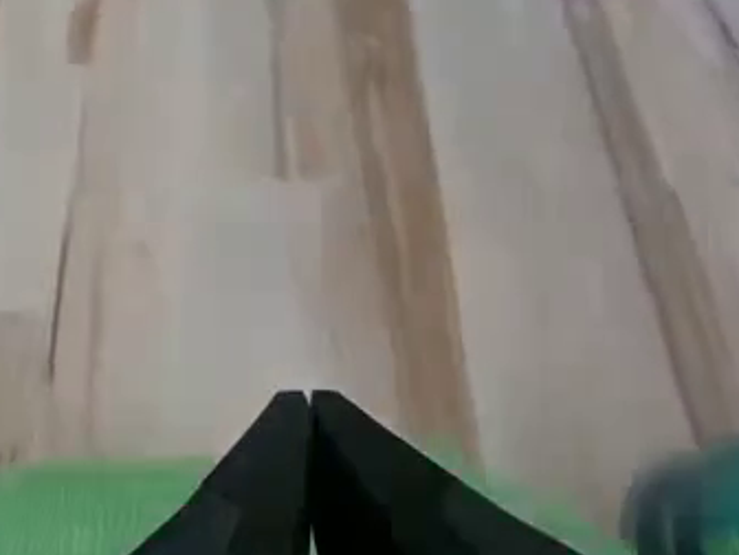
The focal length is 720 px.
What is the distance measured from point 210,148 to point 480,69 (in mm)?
118

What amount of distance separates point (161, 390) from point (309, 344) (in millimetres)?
49

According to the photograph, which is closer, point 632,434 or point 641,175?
point 632,434

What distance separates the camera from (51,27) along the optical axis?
0.917 ft

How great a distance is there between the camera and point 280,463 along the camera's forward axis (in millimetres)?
76

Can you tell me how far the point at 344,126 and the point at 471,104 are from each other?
5.3 cm

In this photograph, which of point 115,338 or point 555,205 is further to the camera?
point 555,205

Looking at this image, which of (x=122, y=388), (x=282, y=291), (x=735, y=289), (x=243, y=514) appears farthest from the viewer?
(x=735, y=289)

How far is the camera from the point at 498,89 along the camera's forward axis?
0.303m

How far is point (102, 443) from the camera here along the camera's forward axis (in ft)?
0.656

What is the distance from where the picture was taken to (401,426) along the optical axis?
222mm

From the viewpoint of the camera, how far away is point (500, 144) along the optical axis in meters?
0.288

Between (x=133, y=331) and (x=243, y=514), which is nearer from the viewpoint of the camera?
(x=243, y=514)

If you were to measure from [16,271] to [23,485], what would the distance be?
0.077m

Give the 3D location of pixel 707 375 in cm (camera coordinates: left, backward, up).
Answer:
(-10.7, -25.2, -3.2)

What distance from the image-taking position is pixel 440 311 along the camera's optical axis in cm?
24.5

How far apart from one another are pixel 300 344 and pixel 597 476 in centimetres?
9.7

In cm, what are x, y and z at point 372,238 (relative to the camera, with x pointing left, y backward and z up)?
(0.0, -25.4, 1.3)

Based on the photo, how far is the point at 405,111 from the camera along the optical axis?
0.288 metres

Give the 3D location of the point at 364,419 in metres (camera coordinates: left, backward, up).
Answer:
(0.001, -0.093, -0.018)

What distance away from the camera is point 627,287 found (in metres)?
0.264

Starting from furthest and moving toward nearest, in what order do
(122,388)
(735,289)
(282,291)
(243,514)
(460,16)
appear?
(460,16)
(735,289)
(282,291)
(122,388)
(243,514)

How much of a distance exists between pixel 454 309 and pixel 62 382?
0.129 metres
